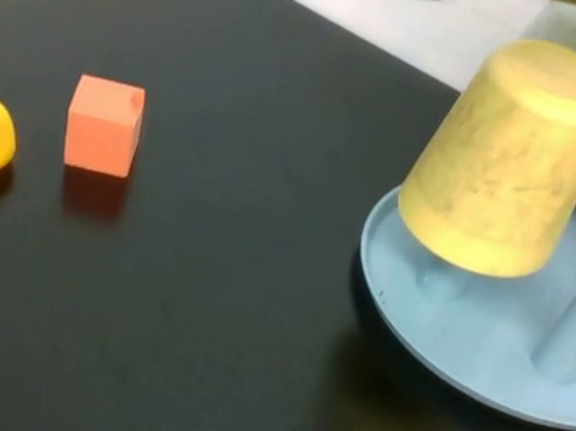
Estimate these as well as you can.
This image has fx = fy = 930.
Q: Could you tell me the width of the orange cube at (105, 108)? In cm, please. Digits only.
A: 3.6
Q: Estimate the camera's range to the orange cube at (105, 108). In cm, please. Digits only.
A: 46.4
